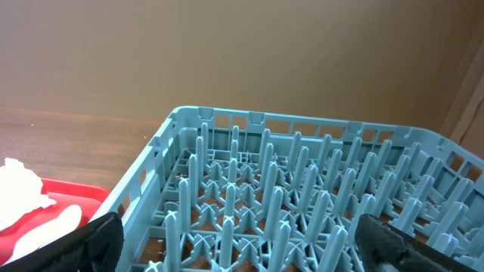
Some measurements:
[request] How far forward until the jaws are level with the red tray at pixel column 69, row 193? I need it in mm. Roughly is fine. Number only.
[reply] 214
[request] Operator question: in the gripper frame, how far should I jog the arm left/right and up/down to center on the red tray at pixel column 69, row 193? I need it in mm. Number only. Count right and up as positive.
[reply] [-249, -153]
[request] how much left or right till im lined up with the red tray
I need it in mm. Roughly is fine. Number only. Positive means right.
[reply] -249
